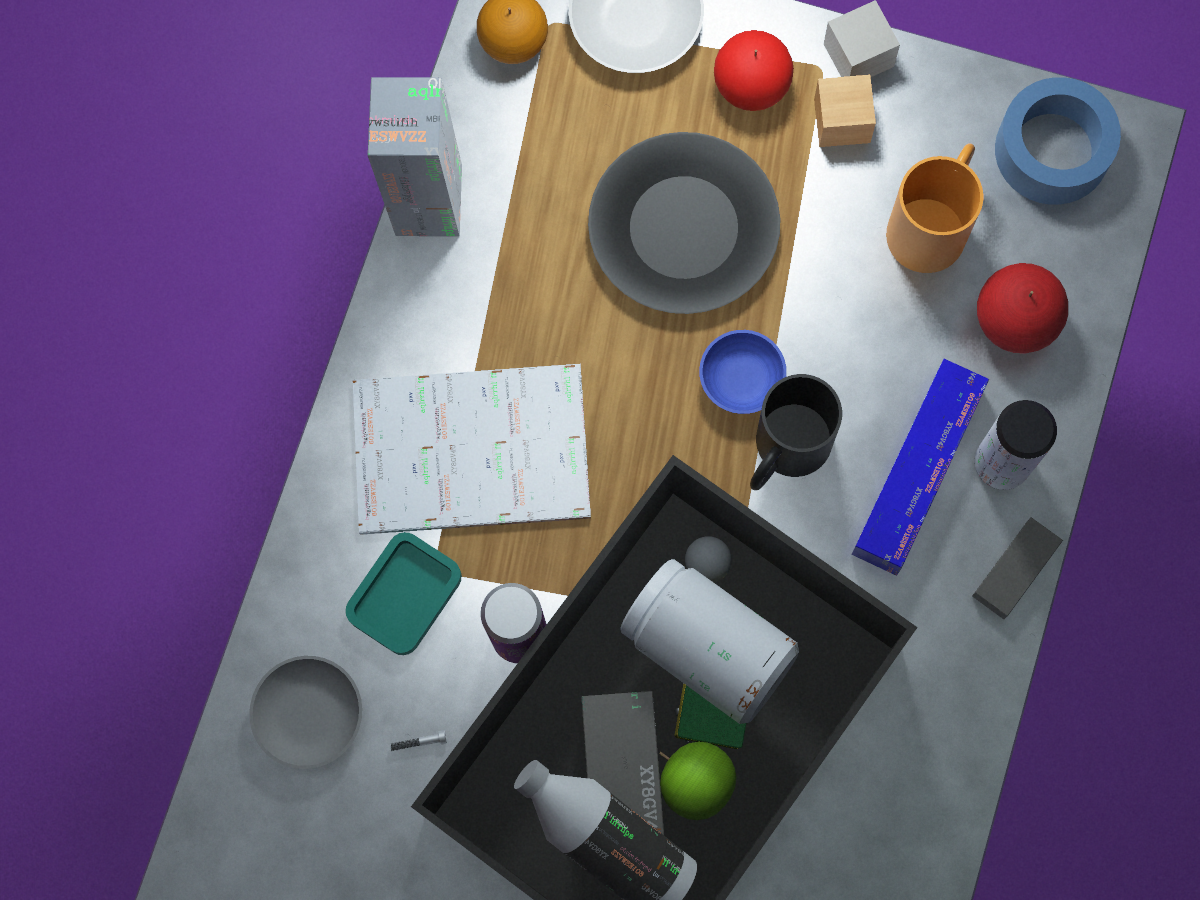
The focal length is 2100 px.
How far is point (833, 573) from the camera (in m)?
1.823
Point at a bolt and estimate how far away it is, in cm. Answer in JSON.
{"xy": [420, 741], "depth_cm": 190.6}
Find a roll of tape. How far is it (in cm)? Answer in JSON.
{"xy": [1073, 107], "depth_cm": 201.9}
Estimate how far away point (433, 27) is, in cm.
282.6
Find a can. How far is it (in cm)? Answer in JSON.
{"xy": [512, 619], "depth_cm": 180.5}
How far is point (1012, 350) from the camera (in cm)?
195.2
